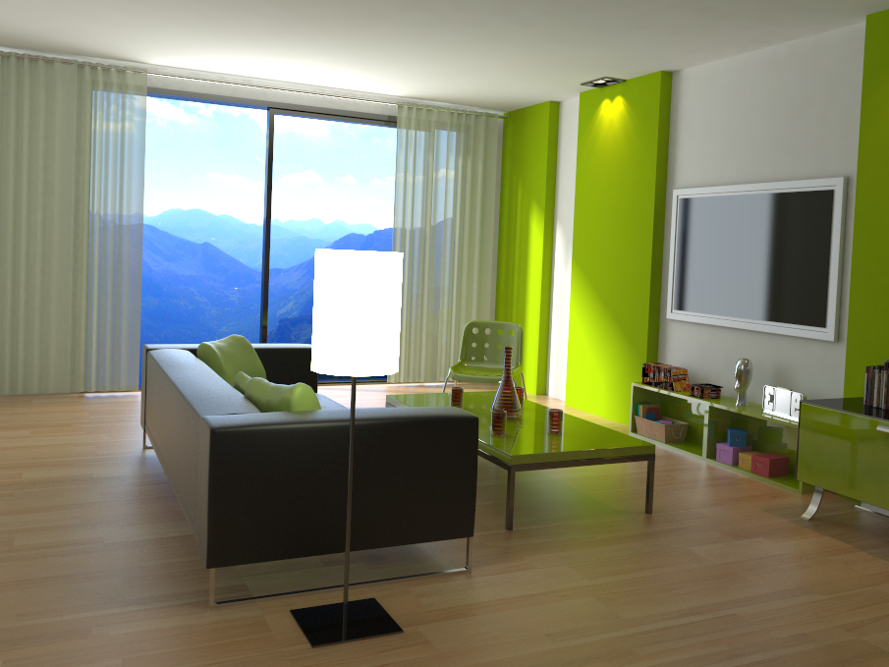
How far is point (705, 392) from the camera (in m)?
5.675
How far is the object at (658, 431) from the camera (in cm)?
610.5
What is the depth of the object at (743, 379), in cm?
543.9
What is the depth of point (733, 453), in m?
5.388
